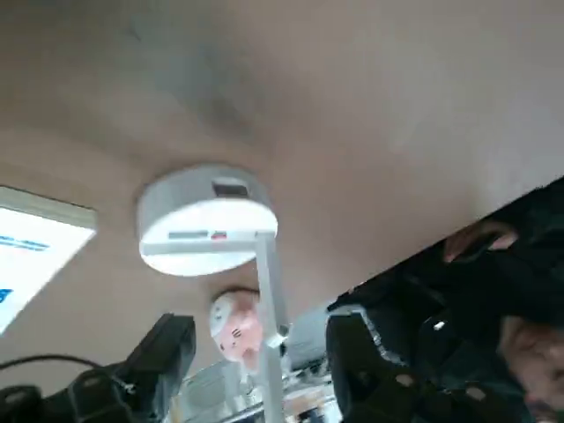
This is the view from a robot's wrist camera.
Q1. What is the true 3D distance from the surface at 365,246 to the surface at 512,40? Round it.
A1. Approx. 0.31 m.

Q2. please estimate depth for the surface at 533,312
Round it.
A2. Approx. 0.76 m.

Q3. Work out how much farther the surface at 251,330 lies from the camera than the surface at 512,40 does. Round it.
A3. Approx. 0.19 m.

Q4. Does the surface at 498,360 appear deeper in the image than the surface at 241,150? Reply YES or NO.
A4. YES.

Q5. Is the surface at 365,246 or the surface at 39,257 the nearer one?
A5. The surface at 39,257.

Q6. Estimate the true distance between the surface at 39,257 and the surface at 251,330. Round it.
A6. Approx. 0.26 m.

